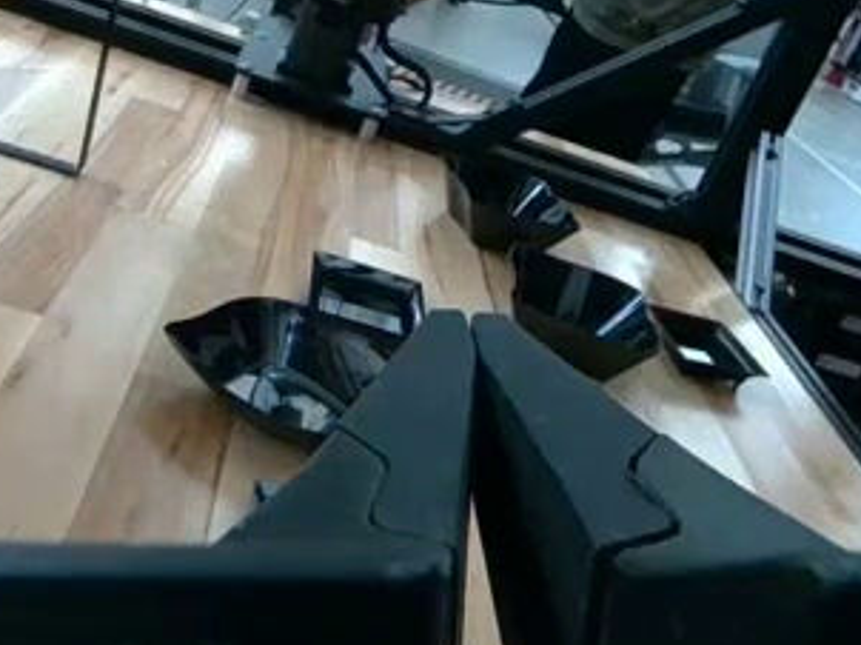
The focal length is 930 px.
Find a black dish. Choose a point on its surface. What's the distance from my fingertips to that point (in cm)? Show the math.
Where the fingertips would meet: at (483, 365), depth ≈ 11.0 cm
Black dish: at (583, 312), depth ≈ 54.9 cm
Ahead = object depth - fingertip depth = 54.9 - 11.0 = 43.9 cm
Right of the fingertips ≈ 10.0 cm
Down from the fingertips ≈ 4.6 cm
Straight-line distance = √(ahead² + right² + down²) = √(43.9² + 10.0² + 4.6²) = 45.3 cm
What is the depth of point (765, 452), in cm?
51.9
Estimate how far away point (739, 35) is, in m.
0.777
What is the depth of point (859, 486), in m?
0.523
